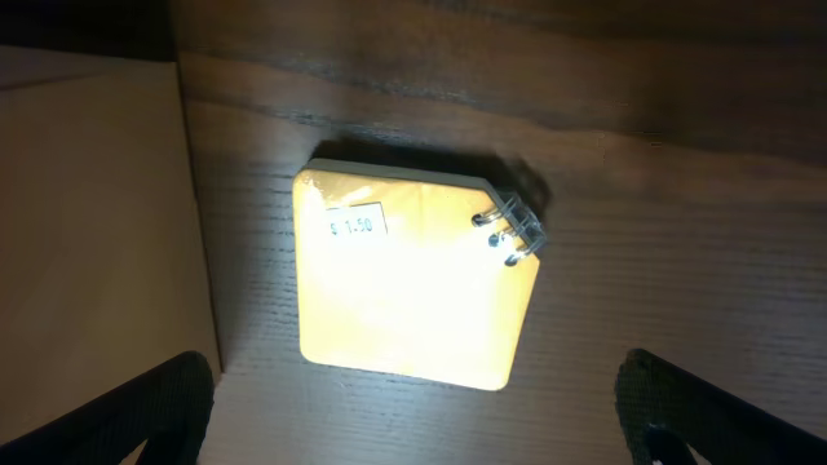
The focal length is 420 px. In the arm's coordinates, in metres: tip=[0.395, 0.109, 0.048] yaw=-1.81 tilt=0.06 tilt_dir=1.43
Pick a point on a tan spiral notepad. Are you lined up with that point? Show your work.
Tan spiral notepad: pixel (418, 264)
Spot straight below the gripper: (418, 272)
Offset right in the picture: about -0.001 m
Offset up in the picture: about 0.003 m
Picture right, in the arm's axes = (cos(yaw), sin(yaw)) = (cos(-1.81), sin(-1.81)) = (-0.237, -0.972)
Picture up, in the arm's axes = (-sin(yaw), cos(yaw)) = (0.972, -0.237)
Move = offset right * picture right + offset up * picture up = -0.001 * (-0.237, -0.972) + 0.003 * (0.972, -0.237) = (0.003, 0.000) m
New position = tip + move = (0.395, 0.109) + (0.003, 0.000) = (0.398, 0.109) m
Length of the move = sqrt(0.003^2 + 0.000^2) = 0.003 m
Lined up (within 0.02 m)? 0.003 < 0.02, so yes
